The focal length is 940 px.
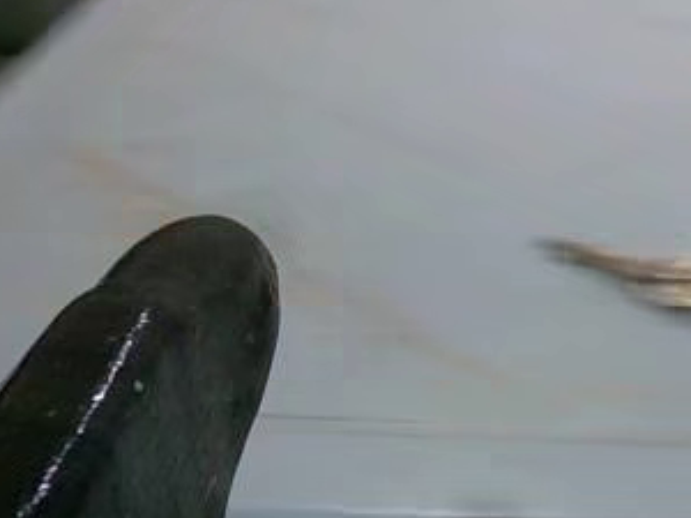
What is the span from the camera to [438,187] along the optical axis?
0.359 metres

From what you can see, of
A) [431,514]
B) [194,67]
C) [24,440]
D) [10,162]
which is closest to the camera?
[24,440]

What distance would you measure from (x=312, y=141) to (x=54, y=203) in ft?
0.359

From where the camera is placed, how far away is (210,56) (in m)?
0.474

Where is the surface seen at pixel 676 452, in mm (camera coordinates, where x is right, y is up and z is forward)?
(82, -48, 229)

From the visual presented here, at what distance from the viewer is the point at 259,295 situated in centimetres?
10.0

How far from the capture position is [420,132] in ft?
1.356

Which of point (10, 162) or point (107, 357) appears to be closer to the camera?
point (107, 357)

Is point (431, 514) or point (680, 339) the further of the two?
point (680, 339)

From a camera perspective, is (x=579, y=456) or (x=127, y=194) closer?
(x=579, y=456)

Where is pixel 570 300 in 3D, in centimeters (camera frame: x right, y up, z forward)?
(7.0, -1.3, 29.0)

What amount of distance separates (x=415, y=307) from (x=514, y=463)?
7.2 cm

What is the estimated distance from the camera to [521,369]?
10.14 inches

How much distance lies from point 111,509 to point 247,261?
0.113 ft

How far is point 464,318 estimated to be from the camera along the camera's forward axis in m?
0.277

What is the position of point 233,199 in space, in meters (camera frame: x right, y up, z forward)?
(-0.037, 0.021, 0.334)

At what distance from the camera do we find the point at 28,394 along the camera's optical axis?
7.2 cm

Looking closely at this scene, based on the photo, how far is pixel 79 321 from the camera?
0.079 m

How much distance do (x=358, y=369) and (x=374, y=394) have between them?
11 mm

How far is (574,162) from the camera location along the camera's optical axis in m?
0.399

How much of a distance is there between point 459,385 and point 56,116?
0.214 metres

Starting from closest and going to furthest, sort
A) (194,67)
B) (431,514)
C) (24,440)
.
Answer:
1. (24,440)
2. (431,514)
3. (194,67)

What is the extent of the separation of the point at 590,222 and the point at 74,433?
0.295m
